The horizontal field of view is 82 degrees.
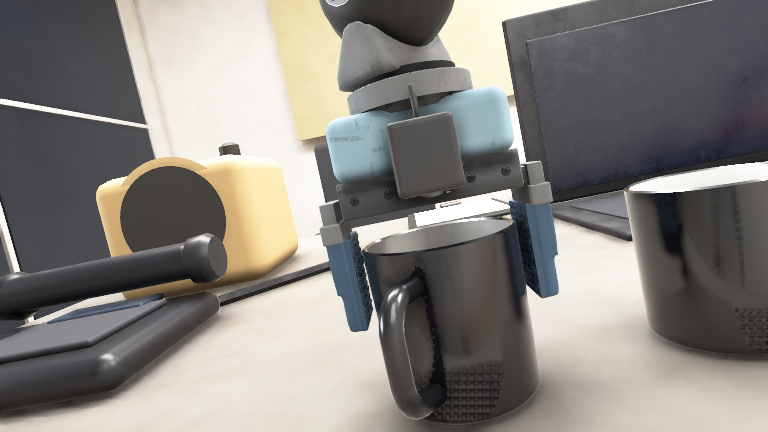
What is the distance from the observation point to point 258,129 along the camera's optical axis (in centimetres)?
363.6

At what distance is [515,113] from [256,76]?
212.4 cm

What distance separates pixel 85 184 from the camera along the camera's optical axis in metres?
2.586

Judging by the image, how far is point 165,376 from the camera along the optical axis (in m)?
0.381

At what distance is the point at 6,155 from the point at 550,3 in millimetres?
3537

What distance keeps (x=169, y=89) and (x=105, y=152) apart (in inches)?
40.96

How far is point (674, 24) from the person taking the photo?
80.1 centimetres

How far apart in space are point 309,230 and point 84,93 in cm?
180.2

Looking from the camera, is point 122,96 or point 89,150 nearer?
point 89,150

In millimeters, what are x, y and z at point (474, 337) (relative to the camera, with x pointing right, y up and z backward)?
(44, -59, -213)

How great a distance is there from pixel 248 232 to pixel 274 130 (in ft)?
10.073

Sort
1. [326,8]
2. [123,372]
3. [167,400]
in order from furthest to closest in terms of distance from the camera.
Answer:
[123,372] → [167,400] → [326,8]

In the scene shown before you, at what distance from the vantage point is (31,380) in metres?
0.359

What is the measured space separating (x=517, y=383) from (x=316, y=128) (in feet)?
11.153

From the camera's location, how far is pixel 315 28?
339.9cm

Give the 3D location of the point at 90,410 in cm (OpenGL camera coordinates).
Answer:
(-22.8, -15.1, -34.1)

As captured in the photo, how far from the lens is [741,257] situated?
0.221m

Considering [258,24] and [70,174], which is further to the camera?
[258,24]

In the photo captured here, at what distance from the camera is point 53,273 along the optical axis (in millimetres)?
546

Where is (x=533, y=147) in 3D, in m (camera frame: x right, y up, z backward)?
(0.286, 0.131, -0.839)

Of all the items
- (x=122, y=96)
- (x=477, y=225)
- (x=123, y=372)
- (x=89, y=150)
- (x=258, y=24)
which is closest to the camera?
(x=477, y=225)

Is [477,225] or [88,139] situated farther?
[88,139]

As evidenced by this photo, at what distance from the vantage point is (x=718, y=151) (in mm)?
820
